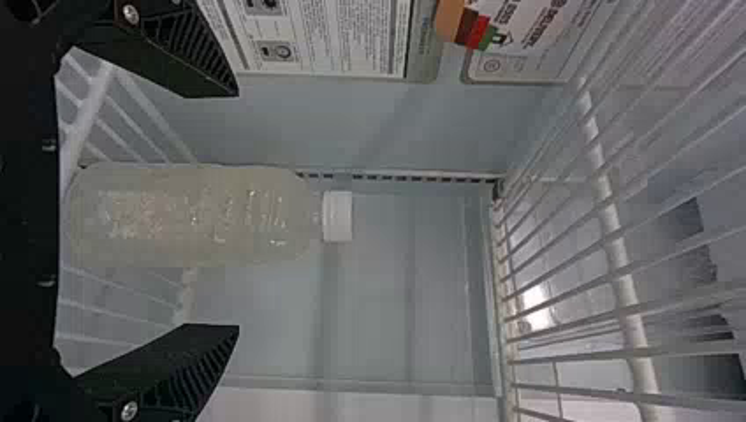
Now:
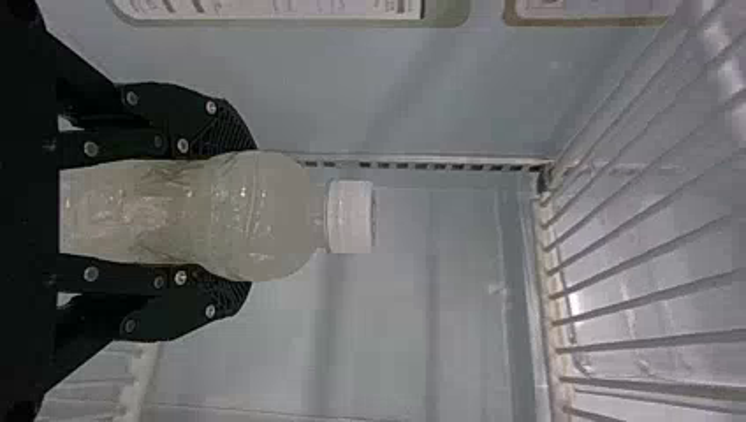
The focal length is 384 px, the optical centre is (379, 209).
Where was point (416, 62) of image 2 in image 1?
[399, 104]
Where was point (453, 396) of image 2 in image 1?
[427, 359]
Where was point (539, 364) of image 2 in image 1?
[492, 331]
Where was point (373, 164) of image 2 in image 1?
[364, 176]
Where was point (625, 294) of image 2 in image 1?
[544, 270]
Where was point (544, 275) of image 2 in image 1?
[497, 263]
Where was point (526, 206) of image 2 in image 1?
[485, 210]
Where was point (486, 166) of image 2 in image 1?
[453, 178]
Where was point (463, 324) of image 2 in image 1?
[435, 303]
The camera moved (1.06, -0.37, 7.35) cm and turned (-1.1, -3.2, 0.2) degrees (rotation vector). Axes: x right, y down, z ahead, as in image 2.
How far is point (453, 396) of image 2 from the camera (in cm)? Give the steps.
In image 1: (427, 359)
Lens distortion: small
Without the rotation = (427, 359) rotated by (1.1, 3.2, -0.2) degrees = (449, 352)
Shift in y = 352 - 396 = -44 px
Pixels from centre = 352 - 209 = 143 px
Depth = (focal length * move down - pixels from centre * move ahead) / shift = (384 * (-0.37) - 143 * 7.35) / (-44) = (-142.08 - 1051.05) / (-44) = -1193.13 / (-44) = 27.1 cm
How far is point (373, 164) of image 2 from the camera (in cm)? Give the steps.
In image 1: (364, 176)
Lens distortion: small
Without the rotation = (364, 176) rotated by (1.1, 3.2, -0.2) degrees = (385, 169)
Shift in x = 385 - 373 = 12 px
Pixels from centre = 385 - 379 = 6 px
Depth = (focal length * move right - pixels from centre * move ahead) / shift = (384 * 1.06 - 6 * 7.35) / 12 = (407.04 - 44.1) / 12 = 362.94 / 12 = 30.2 cm
